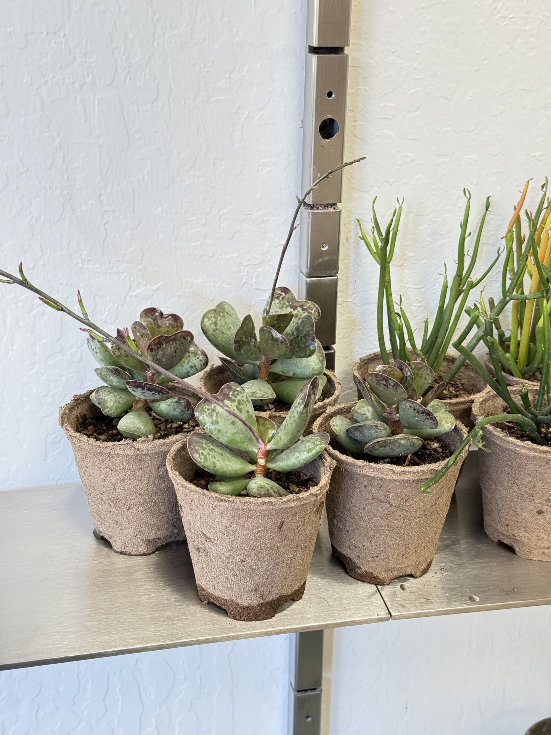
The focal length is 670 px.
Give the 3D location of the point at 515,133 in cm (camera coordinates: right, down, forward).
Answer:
(21, -21, 60)

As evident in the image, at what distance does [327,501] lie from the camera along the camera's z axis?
19.6 inches

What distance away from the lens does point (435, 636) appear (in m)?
0.82

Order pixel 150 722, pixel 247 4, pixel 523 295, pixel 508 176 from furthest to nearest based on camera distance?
pixel 150 722, pixel 508 176, pixel 247 4, pixel 523 295

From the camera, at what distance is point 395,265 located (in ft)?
2.02

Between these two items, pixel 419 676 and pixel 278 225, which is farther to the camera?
pixel 419 676

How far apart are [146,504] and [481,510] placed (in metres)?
0.30

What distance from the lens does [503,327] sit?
666mm

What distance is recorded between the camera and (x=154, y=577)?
1.67 ft

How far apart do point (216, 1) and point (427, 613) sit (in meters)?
0.48

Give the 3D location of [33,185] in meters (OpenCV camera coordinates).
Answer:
(-0.19, -0.14, 0.53)

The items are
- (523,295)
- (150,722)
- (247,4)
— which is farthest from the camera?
(150,722)

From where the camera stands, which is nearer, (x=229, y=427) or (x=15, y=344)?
(x=229, y=427)

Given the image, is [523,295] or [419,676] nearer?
[523,295]

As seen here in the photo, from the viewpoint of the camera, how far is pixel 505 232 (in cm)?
63

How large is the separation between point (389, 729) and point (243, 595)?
0.54 metres

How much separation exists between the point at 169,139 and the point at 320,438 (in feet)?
0.90

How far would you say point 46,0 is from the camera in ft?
1.59

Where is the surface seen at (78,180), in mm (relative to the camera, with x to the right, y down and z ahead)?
(-158, -149, 532)

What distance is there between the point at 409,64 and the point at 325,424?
0.31 m

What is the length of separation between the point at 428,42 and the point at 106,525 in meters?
0.47

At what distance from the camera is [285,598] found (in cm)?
47

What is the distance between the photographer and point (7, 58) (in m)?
0.49
